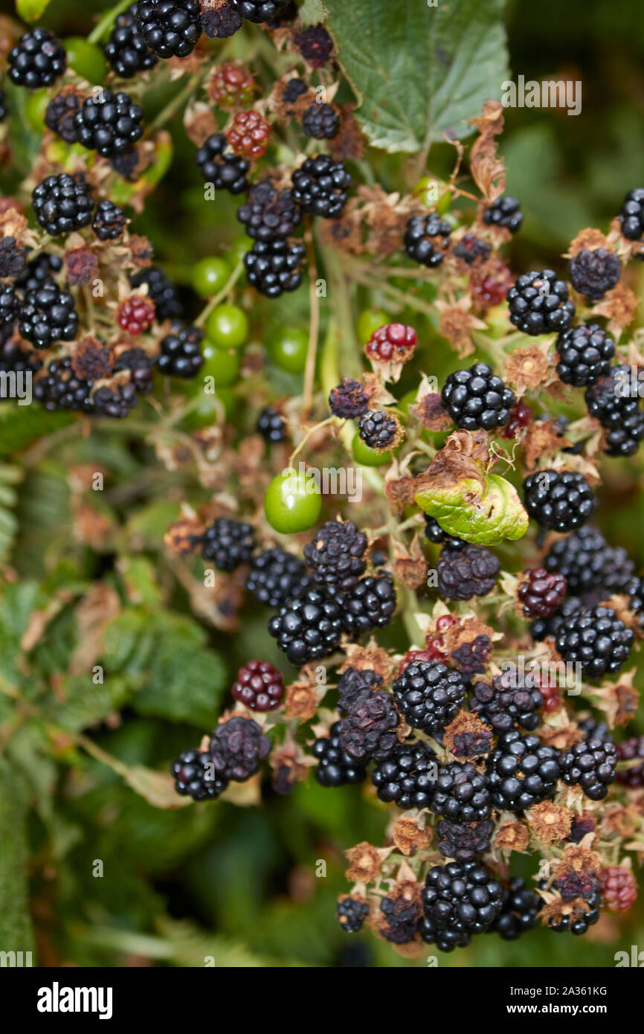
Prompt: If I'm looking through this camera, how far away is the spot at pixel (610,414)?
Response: 0.317 meters

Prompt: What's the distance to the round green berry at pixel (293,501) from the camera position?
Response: 0.322 meters

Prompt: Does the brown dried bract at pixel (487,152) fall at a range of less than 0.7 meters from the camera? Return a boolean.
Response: true

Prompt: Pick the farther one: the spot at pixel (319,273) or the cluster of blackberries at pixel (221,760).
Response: the spot at pixel (319,273)

